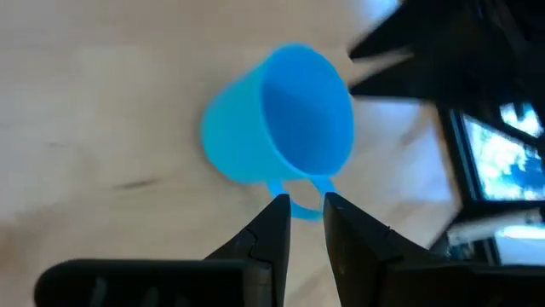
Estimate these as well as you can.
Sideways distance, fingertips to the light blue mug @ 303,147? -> 1.2 cm right
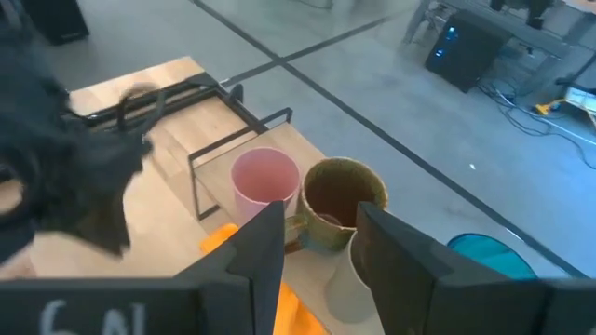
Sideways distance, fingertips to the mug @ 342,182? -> 4.8 cm right
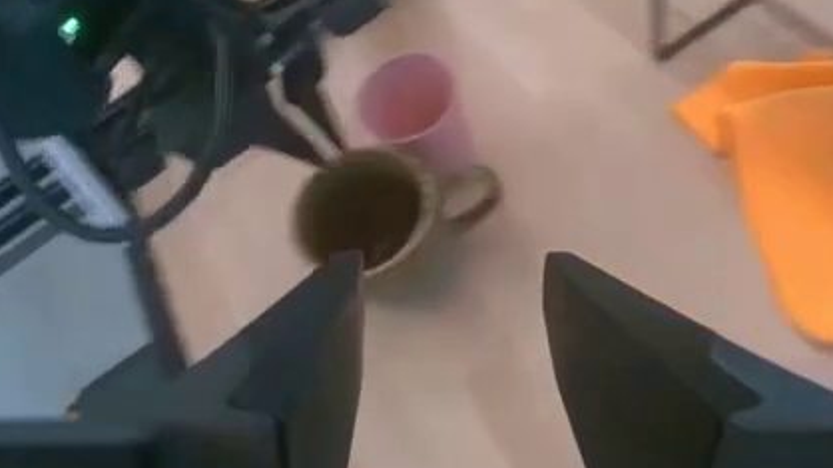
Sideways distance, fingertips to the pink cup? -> 0.8 cm left
